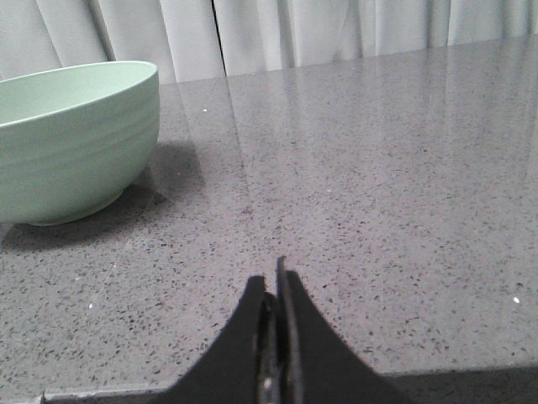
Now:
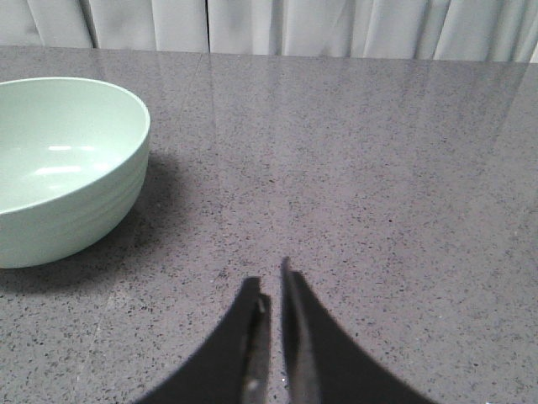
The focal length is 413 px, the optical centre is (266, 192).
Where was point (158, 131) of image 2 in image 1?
[178, 128]
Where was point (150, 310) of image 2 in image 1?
[170, 245]
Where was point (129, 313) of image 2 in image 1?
[148, 250]
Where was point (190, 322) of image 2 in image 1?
[213, 249]
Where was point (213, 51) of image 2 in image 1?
[229, 74]
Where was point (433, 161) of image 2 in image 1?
[463, 105]
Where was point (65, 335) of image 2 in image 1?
[80, 274]
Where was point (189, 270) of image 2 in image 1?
[210, 213]
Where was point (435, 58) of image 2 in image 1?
[449, 44]
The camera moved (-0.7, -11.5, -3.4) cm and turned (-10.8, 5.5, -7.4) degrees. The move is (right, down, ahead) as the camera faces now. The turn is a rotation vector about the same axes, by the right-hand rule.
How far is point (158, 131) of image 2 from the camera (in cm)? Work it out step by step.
In image 1: (178, 128)
Lens distortion: small
Corrected for the turn = (178, 128) rotated by (10.8, -5.5, 7.4) degrees = (145, 28)
Shift in y = 28 - 131 = -103 px
Pixels from centre = 28 - 192 = -164 px
Depth = (focal length * move down - pixels from centre * move ahead) / shift = (413 * (-11.5) - (-164) * (-3.4)) / (-103) = (-4749.5 - 557.6) / (-103) = -5307.1 / (-103) = 51.5 cm
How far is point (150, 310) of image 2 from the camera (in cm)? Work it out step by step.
In image 1: (170, 245)
Lens distortion: small
Corrected for the turn = (170, 245) rotated by (10.8, -5.5, 7.4) degrees = (126, 152)
Shift in y = 152 - 310 = -158 px
Pixels from centre = 152 - 192 = -40 px
Depth = (focal length * move down - pixels from centre * move ahead) / shift = (413 * (-11.5) - (-40) * (-3.4)) / (-158) = (-4749.5 - 136) / (-158) = -4885.5 / (-158) = 30.9 cm
